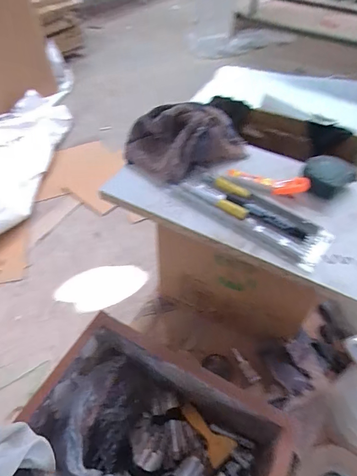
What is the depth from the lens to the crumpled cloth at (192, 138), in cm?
53.7
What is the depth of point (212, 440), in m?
0.58
